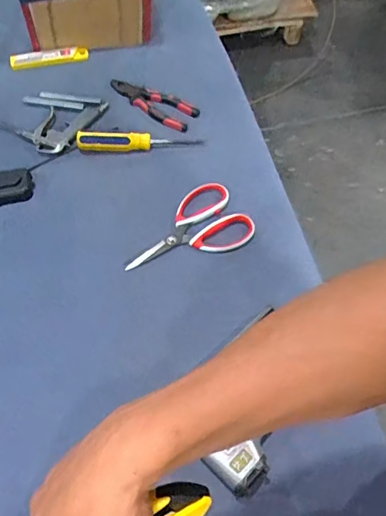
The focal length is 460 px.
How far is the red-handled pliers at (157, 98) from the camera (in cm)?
76.6
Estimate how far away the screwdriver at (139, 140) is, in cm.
71.9
